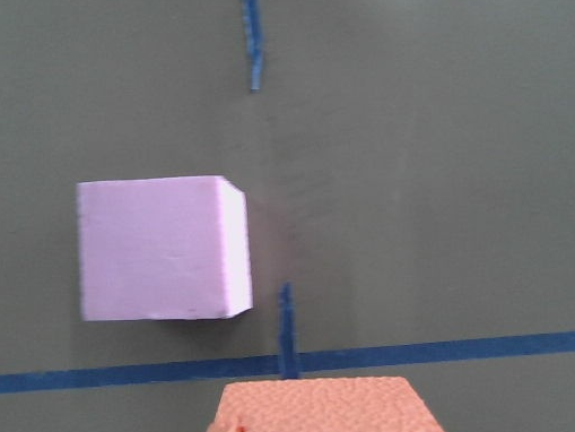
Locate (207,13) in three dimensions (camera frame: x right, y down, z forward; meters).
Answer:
(-0.044, -0.112, 0.290)

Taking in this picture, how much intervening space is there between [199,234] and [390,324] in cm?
11.1

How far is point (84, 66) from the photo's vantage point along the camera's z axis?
29.3 cm

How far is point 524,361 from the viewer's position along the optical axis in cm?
25.7

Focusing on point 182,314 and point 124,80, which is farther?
point 124,80

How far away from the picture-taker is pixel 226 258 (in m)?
0.217

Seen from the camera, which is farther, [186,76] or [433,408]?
[186,76]

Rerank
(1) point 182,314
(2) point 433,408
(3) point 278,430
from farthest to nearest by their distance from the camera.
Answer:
1. (2) point 433,408
2. (1) point 182,314
3. (3) point 278,430

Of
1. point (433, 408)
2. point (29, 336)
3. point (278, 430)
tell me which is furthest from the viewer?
point (29, 336)

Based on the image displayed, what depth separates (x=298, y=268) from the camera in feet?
0.890

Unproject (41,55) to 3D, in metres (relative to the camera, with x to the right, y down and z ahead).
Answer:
(-0.139, -0.090, 0.295)

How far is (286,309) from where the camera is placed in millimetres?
269

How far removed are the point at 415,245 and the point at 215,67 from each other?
143mm

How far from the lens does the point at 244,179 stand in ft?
0.914

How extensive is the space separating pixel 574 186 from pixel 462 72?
0.080 m

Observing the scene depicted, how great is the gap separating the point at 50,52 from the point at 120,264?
0.150 metres

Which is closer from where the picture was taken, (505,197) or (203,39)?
(505,197)

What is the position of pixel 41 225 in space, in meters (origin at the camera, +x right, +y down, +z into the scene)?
(-0.134, 0.005, 0.285)

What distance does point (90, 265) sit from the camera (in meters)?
0.219

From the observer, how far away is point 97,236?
22.0 cm

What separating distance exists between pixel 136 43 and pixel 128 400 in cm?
19.2

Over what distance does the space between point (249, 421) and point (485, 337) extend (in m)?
0.168

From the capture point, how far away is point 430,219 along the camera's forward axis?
268mm
